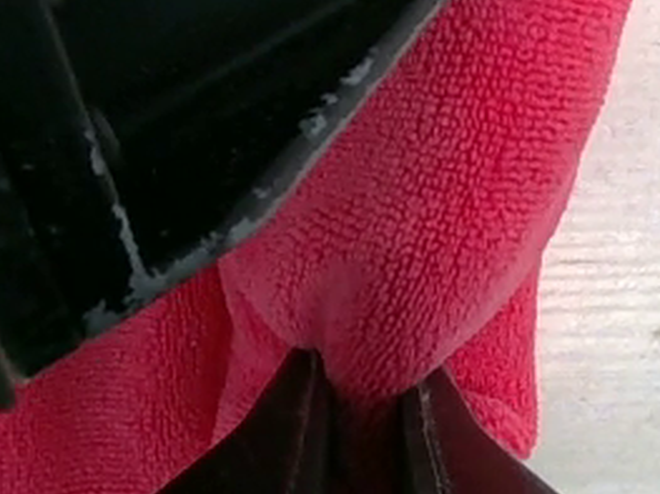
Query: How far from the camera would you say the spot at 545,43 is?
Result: 12.0cm
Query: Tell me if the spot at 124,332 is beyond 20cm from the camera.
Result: no
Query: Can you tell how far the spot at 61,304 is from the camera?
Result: 6.9cm
